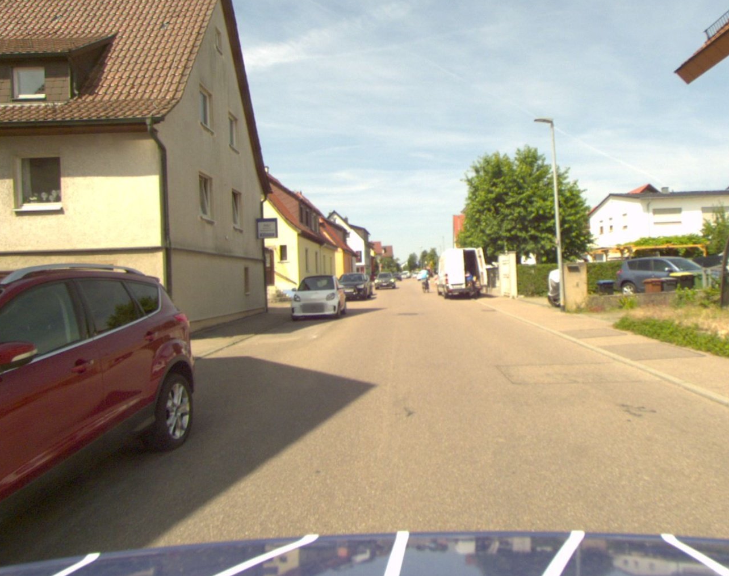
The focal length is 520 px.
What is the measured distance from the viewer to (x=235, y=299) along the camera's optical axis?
1747cm

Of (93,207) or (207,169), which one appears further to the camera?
(207,169)

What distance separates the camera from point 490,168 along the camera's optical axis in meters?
28.1

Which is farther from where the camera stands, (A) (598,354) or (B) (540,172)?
(B) (540,172)

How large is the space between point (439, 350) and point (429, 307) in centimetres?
1153

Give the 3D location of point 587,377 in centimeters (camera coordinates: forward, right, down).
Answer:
(765, 343, 136)

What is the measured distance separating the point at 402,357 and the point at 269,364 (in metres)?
2.52

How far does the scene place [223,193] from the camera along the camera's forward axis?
16807mm

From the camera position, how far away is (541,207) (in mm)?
27044

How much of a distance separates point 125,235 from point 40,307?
9.57 metres

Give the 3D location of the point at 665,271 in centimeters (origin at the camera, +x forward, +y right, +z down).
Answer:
(1801, 1105, -59)

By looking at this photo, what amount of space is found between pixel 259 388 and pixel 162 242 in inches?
240

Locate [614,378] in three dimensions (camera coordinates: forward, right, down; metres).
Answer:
(7.44, 3.75, 1.35)

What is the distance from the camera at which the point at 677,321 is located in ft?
33.1

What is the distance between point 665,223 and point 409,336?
122ft

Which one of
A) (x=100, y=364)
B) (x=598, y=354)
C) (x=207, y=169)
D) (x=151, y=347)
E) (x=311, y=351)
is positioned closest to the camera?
(x=100, y=364)

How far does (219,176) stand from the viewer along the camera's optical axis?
16419 mm

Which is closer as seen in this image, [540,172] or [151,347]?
[151,347]

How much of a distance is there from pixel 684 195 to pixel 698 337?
3831 centimetres

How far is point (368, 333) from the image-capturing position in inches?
542

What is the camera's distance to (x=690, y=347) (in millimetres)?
8706

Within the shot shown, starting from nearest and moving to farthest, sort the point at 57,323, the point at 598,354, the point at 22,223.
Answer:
1. the point at 57,323
2. the point at 598,354
3. the point at 22,223

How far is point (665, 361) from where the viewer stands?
8110 millimetres
